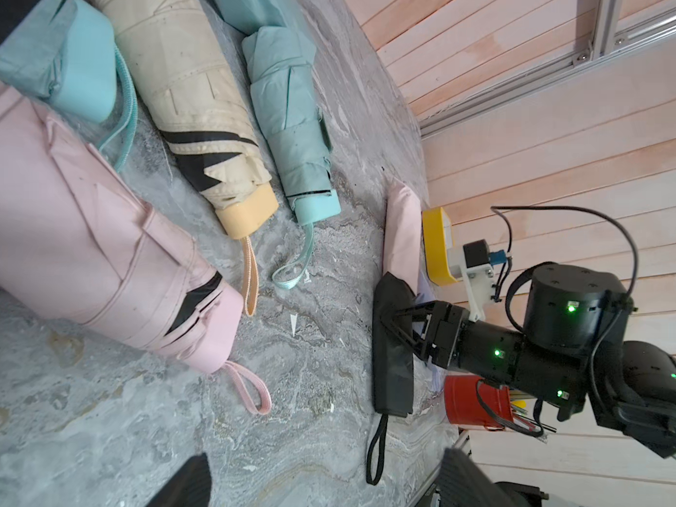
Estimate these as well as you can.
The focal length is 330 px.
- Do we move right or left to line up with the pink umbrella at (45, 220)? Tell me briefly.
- For alignment with the pink umbrella at (45, 220), the direction of travel is left.
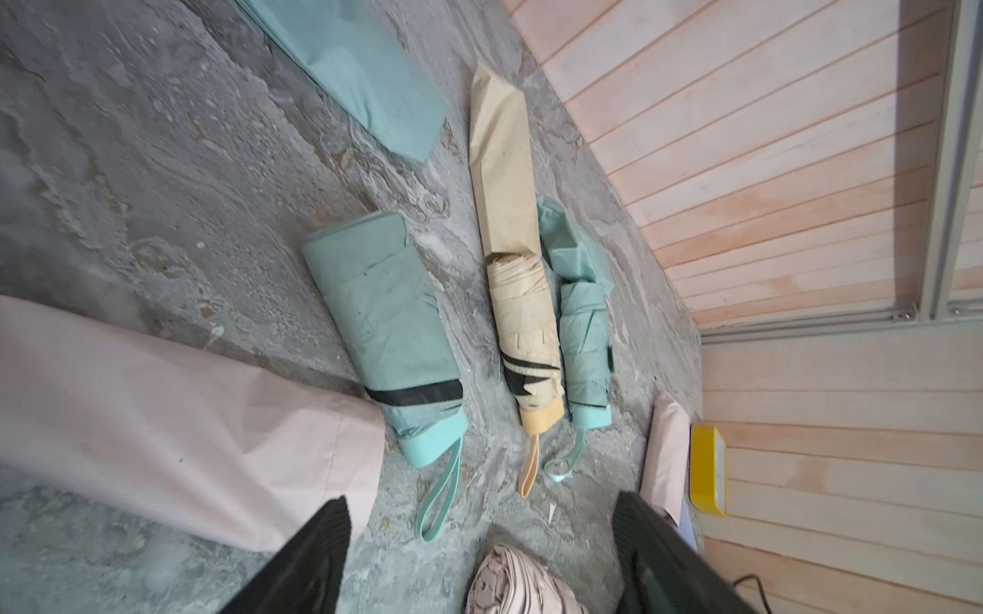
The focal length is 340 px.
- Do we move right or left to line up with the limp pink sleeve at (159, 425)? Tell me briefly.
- For alignment with the limp pink sleeve at (159, 425), the direction of travel is left.
